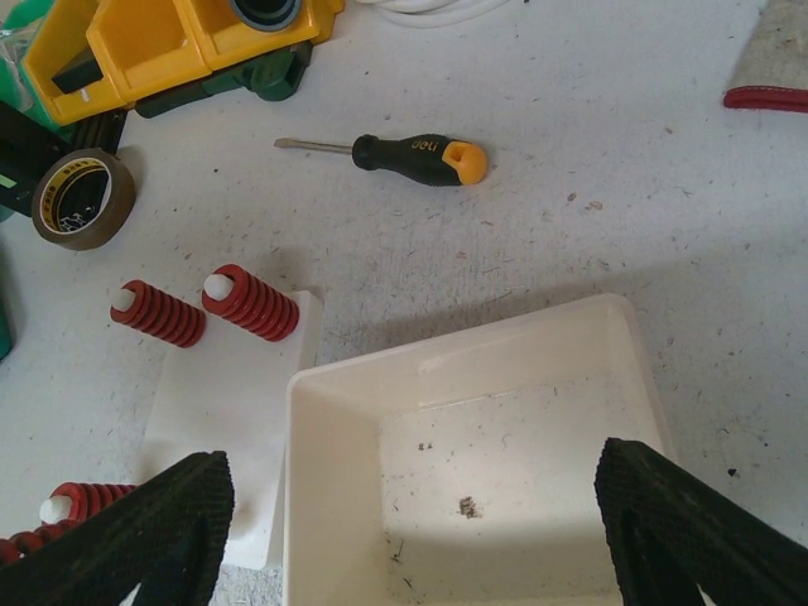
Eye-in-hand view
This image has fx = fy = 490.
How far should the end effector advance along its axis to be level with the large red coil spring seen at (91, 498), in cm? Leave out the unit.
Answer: 11.5
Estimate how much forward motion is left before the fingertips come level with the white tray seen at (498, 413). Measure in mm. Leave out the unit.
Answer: 121
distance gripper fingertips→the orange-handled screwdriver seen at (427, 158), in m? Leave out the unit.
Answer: 0.229
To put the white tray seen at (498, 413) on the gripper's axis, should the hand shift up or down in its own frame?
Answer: down
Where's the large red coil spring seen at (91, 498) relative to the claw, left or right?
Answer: left
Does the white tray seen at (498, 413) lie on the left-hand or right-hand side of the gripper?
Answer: right
